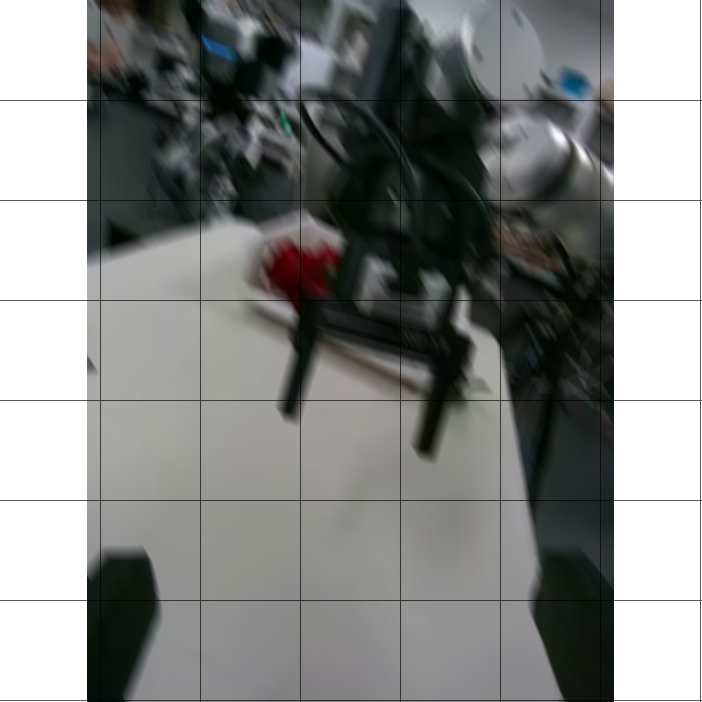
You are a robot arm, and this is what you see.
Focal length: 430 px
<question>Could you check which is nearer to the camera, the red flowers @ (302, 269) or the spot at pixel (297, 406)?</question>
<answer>The spot at pixel (297, 406) is closest.</answer>
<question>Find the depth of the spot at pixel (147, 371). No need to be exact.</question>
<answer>0.51 meters, roughly.</answer>
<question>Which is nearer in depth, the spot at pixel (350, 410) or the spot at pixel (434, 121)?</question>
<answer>The spot at pixel (434, 121) sits closer.</answer>
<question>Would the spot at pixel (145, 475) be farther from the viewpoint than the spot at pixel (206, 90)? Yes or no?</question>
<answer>No.</answer>
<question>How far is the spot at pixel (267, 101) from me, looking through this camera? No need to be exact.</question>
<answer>It's about 2.10 meters away.</answer>
